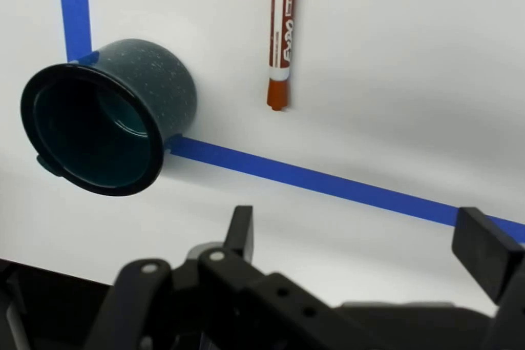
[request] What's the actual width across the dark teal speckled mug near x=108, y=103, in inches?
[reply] Around 5.1 in across.
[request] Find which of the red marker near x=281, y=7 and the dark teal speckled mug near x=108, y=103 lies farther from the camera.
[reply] The dark teal speckled mug, I'd say.
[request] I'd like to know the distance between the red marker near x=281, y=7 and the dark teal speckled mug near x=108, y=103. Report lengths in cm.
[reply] 18.1 cm or so.
